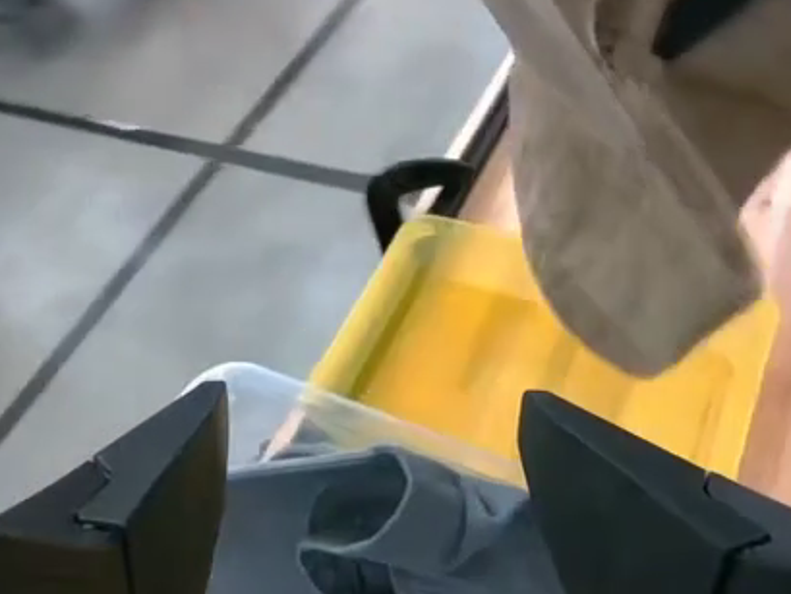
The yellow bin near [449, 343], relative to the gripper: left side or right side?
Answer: right
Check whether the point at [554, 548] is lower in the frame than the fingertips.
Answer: yes
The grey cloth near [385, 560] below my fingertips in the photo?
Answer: yes
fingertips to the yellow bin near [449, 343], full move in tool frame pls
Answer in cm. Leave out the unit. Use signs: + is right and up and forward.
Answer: [7.5, -13.7, 36.6]
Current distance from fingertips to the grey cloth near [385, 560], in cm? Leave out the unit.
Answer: 17.8
